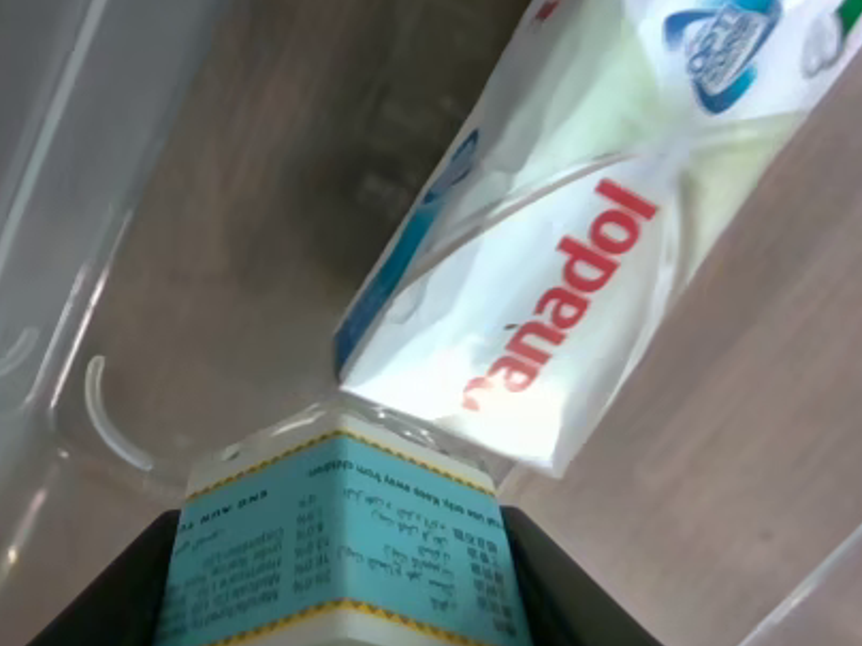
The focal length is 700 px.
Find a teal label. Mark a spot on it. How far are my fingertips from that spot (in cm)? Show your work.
Where the fingertips would meet: pixel (343, 545), depth ≈ 9.5 cm
Teal label: pixel (344, 529), depth ≈ 6.9 cm
Ahead = object depth - fingertip depth = 6.9 - 9.5 = -2.6 cm
Right of the fingertips ≈ 0.0 cm
Down from the fingertips ≈ -1.1 cm
Distance = √(ahead² + right² + down²) = √((-2.6)² + 0.0² + (-1.1)²) = 2.8 cm
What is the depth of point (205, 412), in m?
0.164
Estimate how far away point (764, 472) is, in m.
0.178
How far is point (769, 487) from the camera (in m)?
0.180
